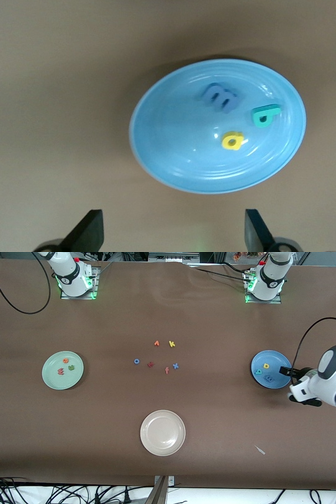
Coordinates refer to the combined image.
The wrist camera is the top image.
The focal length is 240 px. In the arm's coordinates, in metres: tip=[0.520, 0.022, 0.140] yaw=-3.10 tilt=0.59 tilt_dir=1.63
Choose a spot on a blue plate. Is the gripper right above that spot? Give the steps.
Blue plate: at (176, 139)
Where the gripper would land: (178, 102)
Error right in the picture ≈ -0.006 m
Error up in the picture ≈ -0.054 m
Picture right, in the arm's axes = (cos(yaw), sin(yaw)) = (cos(-3.10), sin(-3.10)) = (-0.999, -0.042)
Picture up, in the arm's axes = (-sin(yaw), cos(yaw)) = (0.042, -0.999)
Move = error right × picture right + error up × picture up = -0.006 × (-0.999, -0.042) + (-0.054) × (0.042, -0.999) = (0.004, 0.054) m
Goal = tip + move = (0.520, 0.022) + (0.004, 0.054) = (0.524, 0.076) m
Length of the move = √(0.004² + 0.054²) = 0.054 m
Lined up (within 0.02 m)? 0.054 ≥ 0.02, so no
